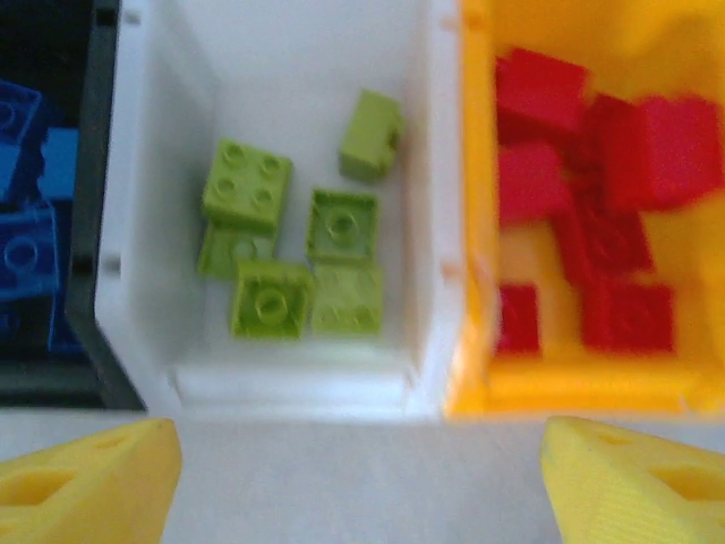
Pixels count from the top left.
how much further does the gripper need to advance to be level with the black bin seen at 85,283 -> The black bin seen at 85,283: 2.4 in.
How far forward of the tool tip is the orange bin seen at 566,391, along the tool axis? -> 2.9 in forward.
gripper axis vs the orange bin seen at 566,391: inside 2 in? True or false? -> false
How far do I shift left or right to line up with the black bin seen at 85,283? -> 3.5 in left, roughly.
